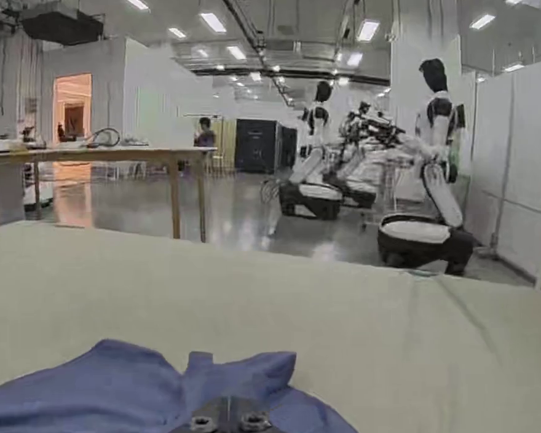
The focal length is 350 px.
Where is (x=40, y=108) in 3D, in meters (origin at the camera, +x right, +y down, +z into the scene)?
(-5.249, -2.677, 6.747)

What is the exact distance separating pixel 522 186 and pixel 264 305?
293.2 cm

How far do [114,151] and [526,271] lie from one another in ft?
10.412

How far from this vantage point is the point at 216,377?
0.428 metres

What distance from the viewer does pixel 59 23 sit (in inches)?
210.77

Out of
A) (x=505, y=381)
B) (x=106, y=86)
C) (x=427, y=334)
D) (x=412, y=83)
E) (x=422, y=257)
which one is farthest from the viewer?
(x=106, y=86)

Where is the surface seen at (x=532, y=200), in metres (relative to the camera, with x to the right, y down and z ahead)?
(2.184, -0.193, 2.410)

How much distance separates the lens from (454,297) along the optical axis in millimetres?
820

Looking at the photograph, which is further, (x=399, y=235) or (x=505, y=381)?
(x=399, y=235)

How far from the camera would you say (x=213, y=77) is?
780.9 centimetres

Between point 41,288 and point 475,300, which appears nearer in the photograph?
point 41,288

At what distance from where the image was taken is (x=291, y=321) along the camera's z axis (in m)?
0.644

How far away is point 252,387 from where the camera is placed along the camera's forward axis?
1.349ft

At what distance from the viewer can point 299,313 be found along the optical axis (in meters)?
0.685

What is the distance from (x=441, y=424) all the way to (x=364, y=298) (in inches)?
16.39

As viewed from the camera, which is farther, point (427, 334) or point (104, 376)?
point (427, 334)

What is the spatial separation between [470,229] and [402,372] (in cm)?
356.1

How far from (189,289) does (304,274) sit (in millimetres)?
323

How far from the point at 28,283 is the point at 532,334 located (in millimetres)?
1171

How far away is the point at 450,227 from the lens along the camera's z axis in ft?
7.709

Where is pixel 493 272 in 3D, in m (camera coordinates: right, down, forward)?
(1.884, 0.411, 2.545)

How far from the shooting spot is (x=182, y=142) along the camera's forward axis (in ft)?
6.700

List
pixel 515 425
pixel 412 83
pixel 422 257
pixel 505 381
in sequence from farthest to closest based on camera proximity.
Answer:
pixel 412 83, pixel 422 257, pixel 505 381, pixel 515 425
